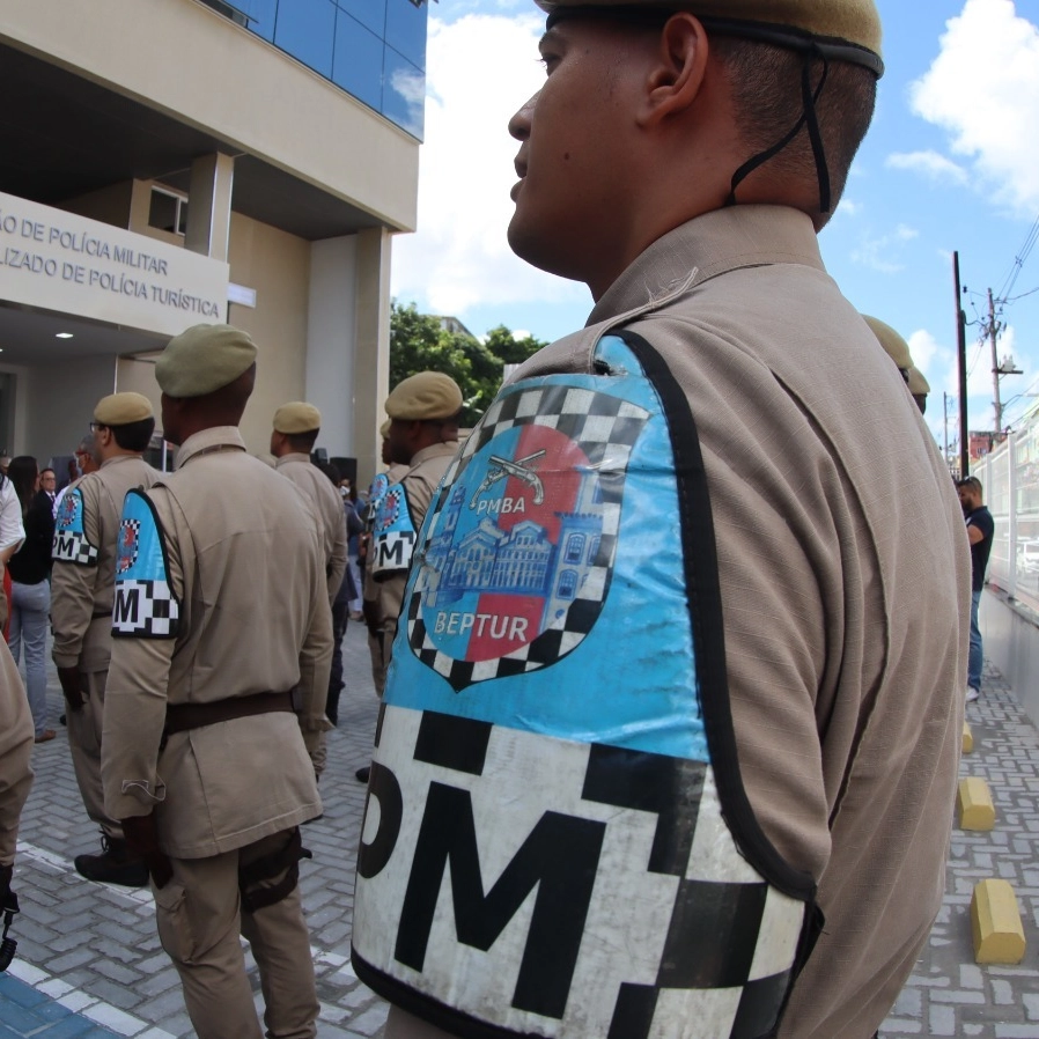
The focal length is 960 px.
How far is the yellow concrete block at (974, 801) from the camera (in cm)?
571.1
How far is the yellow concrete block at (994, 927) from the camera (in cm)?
400.4
